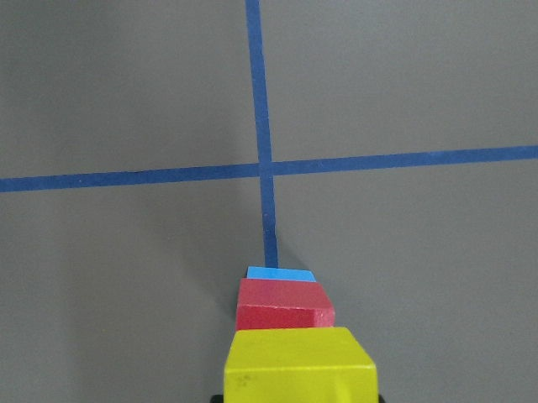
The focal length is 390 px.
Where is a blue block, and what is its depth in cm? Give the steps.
Pixel: (262, 273)
Opposite edges: (247, 272), (314, 276)
Apparent span = sqrt((314 - 247)**2 + (276 - 272)**2) = 67 px
Real span ~ 4.7 cm
Depth = focal length * real span / apparent span = 390 * 4.7 / 67 = 27.4 cm
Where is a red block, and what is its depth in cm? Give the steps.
Pixel: (270, 304)
Opposite edges: (238, 304), (331, 304)
Apparent span = 331 - 238 = 93 px
Real span ~ 4.9 cm
Depth = focal length * real span / apparent span = 390 * 4.9 / 93 = 20.5 cm
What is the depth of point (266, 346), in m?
0.151
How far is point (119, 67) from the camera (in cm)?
28.0
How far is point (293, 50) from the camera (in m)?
0.280
